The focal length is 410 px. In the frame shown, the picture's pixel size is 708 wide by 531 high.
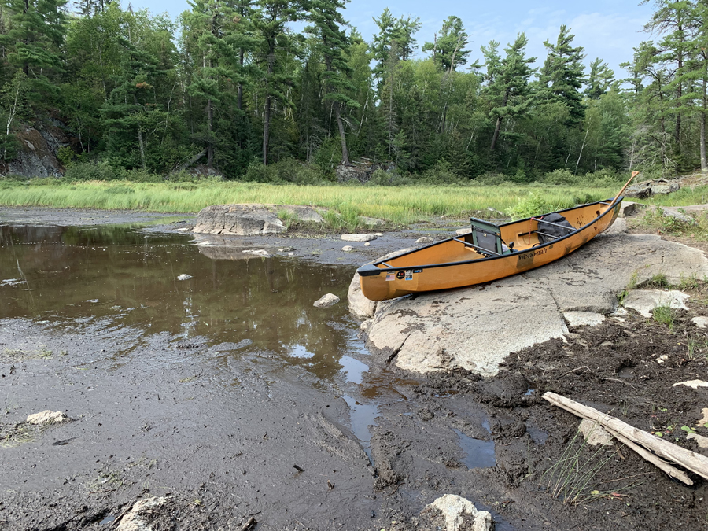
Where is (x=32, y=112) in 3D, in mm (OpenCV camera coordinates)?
(-24491, -11631, 31266)

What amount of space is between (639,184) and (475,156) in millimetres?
27852

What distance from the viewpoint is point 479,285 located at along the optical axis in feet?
19.8

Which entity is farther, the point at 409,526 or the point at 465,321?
the point at 465,321

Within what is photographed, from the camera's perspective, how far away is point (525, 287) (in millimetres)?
5844

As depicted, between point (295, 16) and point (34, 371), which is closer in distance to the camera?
point (34, 371)

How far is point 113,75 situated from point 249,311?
118 feet

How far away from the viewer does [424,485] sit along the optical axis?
284cm

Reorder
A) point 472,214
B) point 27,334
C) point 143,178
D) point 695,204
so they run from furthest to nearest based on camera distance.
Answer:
point 143,178, point 472,214, point 695,204, point 27,334

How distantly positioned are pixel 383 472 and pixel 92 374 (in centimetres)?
339

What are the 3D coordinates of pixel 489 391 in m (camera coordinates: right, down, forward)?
(1.33, 1.24, 4.03)

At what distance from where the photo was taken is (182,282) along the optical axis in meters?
8.23

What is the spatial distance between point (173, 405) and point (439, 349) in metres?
2.80

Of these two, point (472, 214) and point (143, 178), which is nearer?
point (472, 214)

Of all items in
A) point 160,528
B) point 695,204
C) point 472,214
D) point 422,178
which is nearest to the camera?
point 160,528

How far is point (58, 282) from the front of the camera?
26.7 ft

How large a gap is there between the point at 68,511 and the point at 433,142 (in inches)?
1921

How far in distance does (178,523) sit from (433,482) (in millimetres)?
1662

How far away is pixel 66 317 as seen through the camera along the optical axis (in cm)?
612

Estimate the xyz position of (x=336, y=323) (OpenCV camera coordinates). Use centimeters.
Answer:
(-27, 88, 619)

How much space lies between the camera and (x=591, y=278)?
241 inches

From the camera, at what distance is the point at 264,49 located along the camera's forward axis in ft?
118

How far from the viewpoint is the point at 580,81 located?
2112 inches
